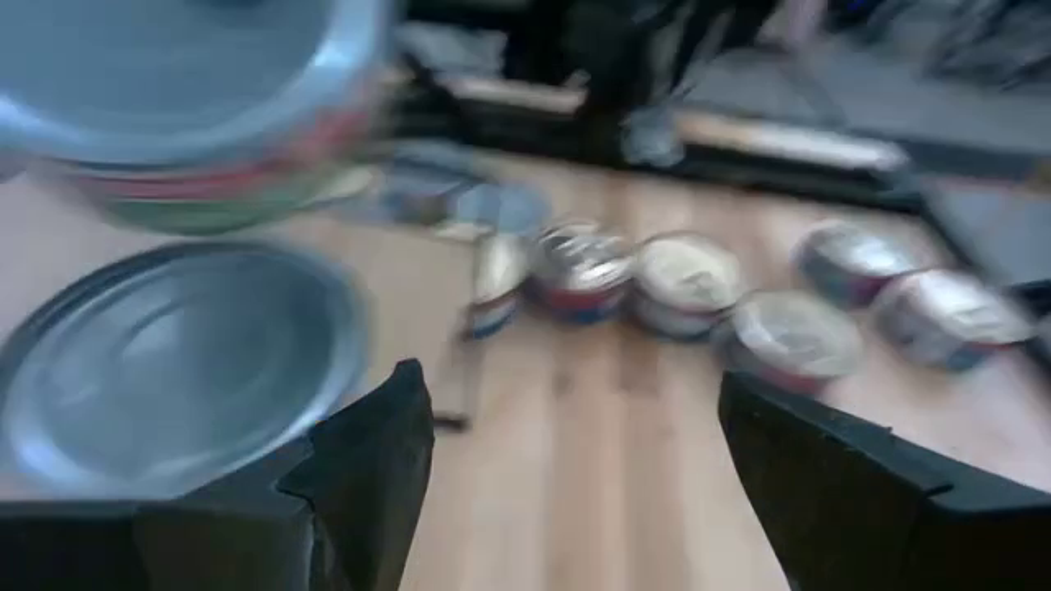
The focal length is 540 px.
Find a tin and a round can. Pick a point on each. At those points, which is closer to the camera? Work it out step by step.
Tin: pixel (851, 260), depth ≈ 45.5 cm
Round can: pixel (687, 284), depth ≈ 40.0 cm
Comparison: 40.0 < 45.5
Closer: round can
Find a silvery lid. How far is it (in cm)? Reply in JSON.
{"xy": [972, 311], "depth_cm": 41.9}
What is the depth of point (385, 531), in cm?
8.3
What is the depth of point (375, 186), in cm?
48.2
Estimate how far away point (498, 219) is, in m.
0.440
